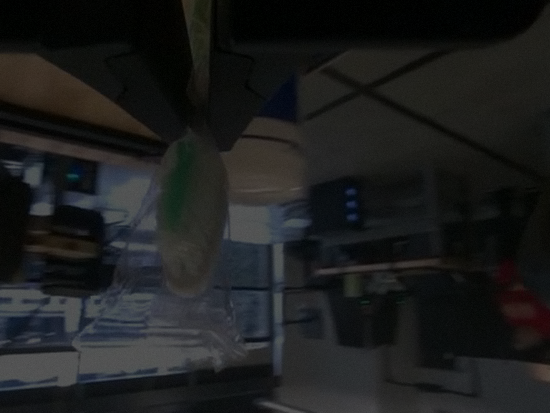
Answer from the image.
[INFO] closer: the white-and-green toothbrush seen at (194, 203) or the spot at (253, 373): the white-and-green toothbrush seen at (194, 203)
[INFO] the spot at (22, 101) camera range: 0.60 meters
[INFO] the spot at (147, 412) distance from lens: 4.47 meters
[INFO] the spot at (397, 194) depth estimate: 4.53 meters
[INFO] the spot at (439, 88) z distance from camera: 2.43 meters
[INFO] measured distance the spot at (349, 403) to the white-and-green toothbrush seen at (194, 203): 5.38 meters
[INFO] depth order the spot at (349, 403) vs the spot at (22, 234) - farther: the spot at (349, 403)
